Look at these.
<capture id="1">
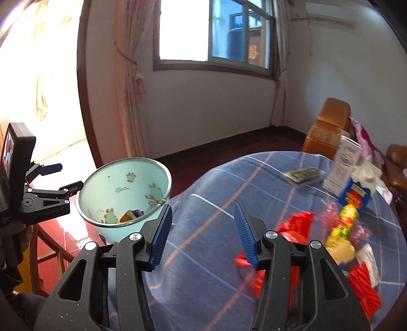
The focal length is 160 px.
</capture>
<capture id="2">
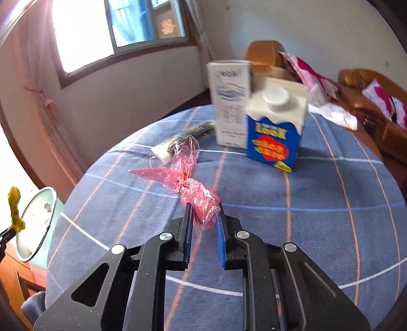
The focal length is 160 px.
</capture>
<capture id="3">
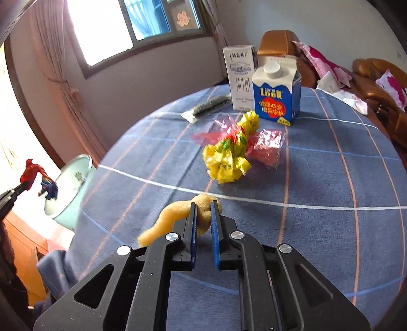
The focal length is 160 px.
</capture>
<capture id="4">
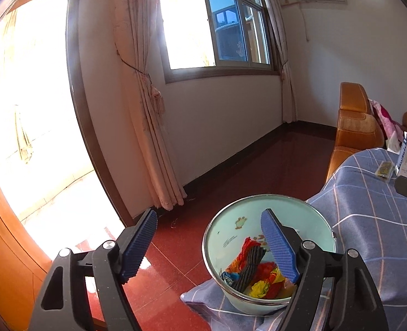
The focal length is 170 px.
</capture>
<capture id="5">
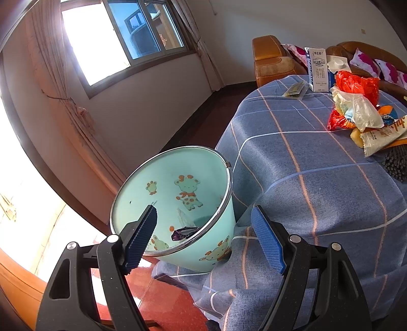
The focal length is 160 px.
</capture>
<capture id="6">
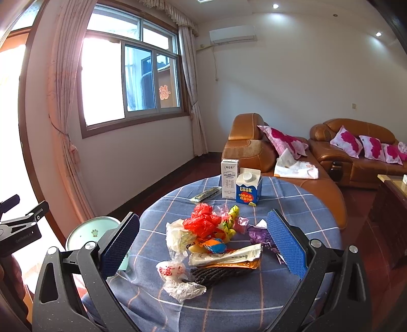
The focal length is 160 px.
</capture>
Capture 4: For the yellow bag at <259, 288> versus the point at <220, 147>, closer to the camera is the yellow bag at <259, 288>.
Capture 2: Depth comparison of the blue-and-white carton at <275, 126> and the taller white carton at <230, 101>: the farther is the taller white carton.
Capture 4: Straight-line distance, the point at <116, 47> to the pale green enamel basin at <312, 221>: 1053 mm.
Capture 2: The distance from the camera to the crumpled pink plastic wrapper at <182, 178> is 144 mm.
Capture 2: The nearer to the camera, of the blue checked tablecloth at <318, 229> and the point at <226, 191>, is the blue checked tablecloth at <318, 229>.
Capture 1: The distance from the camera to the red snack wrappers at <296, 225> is 161 mm.
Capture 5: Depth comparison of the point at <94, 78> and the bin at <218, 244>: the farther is the point at <94, 78>.
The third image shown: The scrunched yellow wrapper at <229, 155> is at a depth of 160 mm.
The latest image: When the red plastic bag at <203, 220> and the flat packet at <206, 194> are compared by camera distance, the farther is the flat packet.
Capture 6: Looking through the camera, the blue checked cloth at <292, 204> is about 428 mm away.
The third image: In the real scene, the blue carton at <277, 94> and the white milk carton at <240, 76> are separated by 78 mm, point to point.
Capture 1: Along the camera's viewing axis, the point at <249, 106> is 1814 mm out.
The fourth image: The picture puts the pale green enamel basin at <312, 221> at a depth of 258 mm.
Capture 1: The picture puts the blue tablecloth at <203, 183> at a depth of 300 mm.
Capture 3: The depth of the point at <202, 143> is 246 mm.
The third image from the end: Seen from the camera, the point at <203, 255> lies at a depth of 225 mm.
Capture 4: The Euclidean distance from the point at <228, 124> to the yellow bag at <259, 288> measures 1387 mm.
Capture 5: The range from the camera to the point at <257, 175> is 231 mm.
